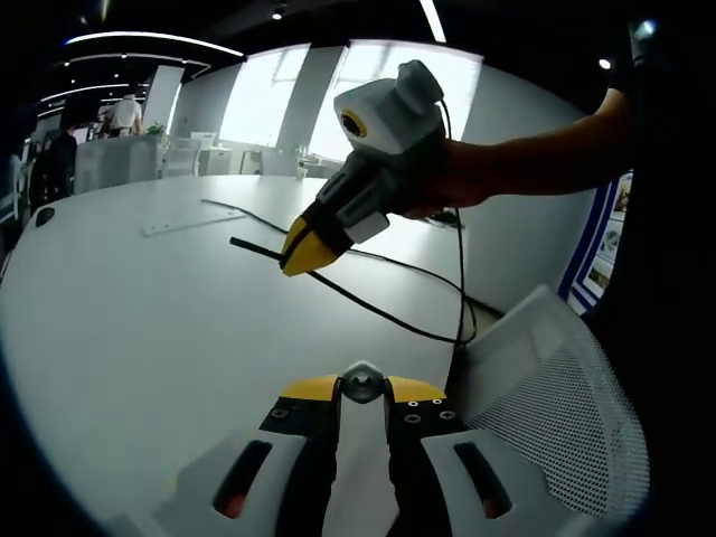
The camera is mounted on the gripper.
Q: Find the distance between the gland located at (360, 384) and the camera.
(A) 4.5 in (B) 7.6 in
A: A
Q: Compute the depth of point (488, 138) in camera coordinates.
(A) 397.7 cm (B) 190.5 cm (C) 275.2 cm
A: B
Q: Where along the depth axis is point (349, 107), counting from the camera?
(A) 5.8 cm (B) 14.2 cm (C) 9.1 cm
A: B
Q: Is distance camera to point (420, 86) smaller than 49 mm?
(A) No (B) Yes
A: A
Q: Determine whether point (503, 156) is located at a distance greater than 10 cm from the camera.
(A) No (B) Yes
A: B
